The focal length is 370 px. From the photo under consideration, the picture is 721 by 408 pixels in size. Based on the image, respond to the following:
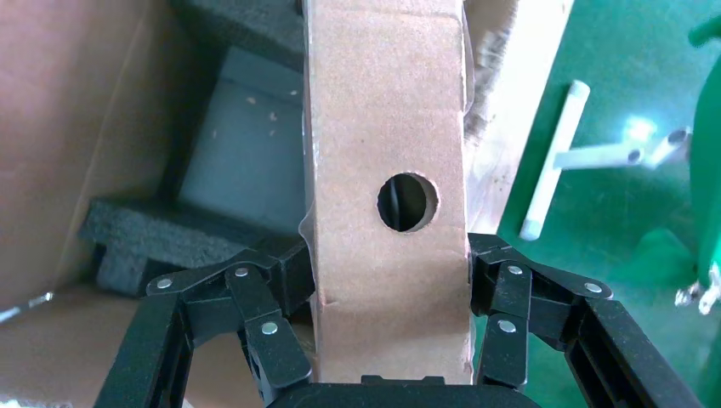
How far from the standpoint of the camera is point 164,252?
384 mm

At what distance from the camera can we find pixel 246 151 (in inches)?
18.85

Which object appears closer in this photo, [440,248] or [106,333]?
[440,248]

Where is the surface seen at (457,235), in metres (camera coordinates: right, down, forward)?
(0.032, 0.009, 0.124)

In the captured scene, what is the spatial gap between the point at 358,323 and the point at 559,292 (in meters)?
0.062

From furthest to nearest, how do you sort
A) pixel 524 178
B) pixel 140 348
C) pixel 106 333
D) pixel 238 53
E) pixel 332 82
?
pixel 524 178 → pixel 238 53 → pixel 106 333 → pixel 332 82 → pixel 140 348

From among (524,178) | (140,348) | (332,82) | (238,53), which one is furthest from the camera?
(524,178)

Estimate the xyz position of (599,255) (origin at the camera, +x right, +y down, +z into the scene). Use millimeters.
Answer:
(939, 188, 1460)

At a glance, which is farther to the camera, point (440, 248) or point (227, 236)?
point (227, 236)

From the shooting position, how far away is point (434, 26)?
0.396 feet

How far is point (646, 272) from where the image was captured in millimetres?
747

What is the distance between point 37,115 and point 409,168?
0.981 ft

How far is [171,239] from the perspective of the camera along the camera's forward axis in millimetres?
385

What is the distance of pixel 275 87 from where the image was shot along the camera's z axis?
0.468 m

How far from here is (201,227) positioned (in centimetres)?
41.2

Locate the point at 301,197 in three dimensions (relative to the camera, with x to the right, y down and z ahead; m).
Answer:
(-0.083, -0.014, 0.500)

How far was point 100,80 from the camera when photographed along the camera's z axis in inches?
12.70

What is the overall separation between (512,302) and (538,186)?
1390mm

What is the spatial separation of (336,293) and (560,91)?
1445 mm

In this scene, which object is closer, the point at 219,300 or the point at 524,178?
the point at 219,300

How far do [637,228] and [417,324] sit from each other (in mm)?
1732

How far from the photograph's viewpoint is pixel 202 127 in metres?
0.467

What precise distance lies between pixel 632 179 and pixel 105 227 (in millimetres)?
1705
